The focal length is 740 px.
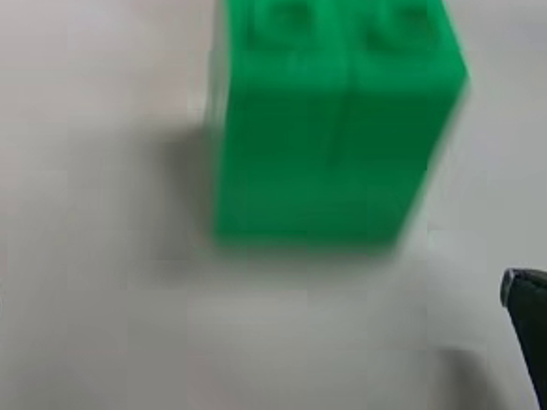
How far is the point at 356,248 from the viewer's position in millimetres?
124

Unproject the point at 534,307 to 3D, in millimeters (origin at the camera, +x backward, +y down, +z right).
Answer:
(-100, 14, 34)

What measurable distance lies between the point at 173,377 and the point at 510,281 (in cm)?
5.1

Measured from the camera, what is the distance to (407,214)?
11.5 centimetres

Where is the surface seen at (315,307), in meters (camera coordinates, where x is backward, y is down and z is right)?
(-0.116, 0.016, 0.006)

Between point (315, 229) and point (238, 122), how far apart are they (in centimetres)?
2.6

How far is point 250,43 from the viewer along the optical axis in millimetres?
97

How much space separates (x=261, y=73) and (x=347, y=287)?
0.134 feet

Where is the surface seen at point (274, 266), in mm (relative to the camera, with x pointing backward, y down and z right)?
(-120, 10, 0)

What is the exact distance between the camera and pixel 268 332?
0.112 meters

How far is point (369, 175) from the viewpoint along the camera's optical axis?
10.8 cm

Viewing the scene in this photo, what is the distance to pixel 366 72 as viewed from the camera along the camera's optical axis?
9.7 cm

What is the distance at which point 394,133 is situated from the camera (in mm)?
103

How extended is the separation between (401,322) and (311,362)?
0.016 meters

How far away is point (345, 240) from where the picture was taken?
0.394ft

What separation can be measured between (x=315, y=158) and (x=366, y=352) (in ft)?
0.101

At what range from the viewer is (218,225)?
115 mm
